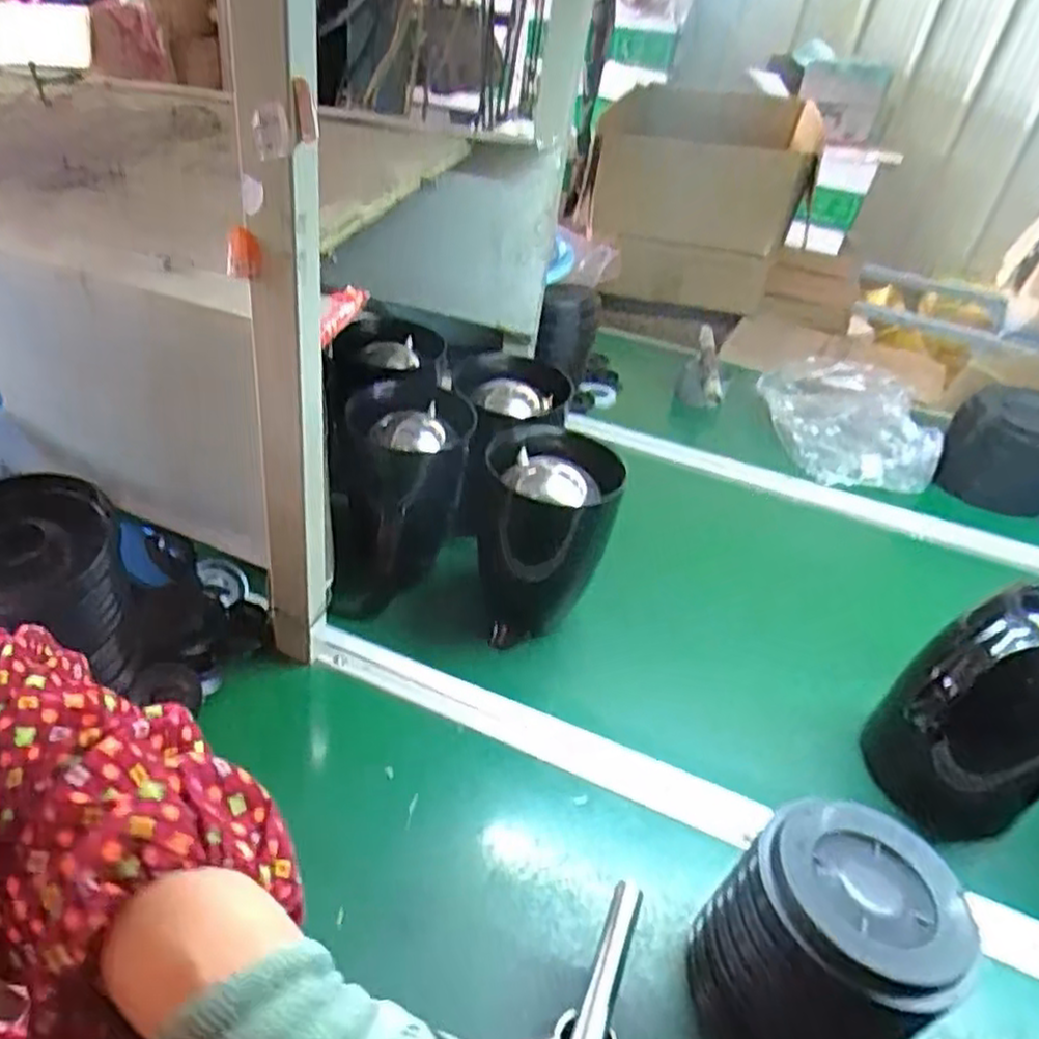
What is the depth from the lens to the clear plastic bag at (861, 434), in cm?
111.6
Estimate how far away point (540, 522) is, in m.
0.709
